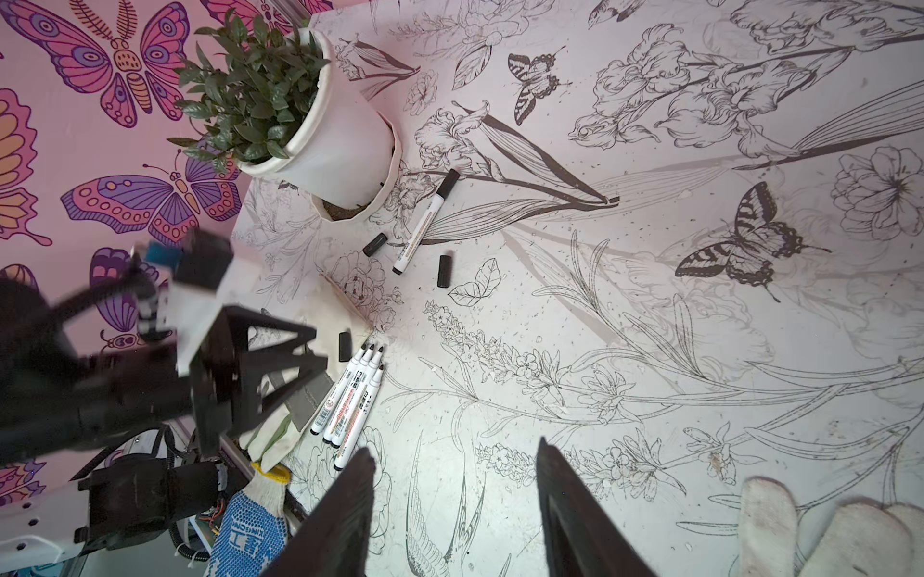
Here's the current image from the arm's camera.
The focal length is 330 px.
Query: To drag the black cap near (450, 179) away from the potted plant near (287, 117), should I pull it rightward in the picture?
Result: Yes.
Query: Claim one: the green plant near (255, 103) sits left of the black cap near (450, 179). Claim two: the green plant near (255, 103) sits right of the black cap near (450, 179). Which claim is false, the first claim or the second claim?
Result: The second claim.
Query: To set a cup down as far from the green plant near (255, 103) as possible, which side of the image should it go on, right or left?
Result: Right.
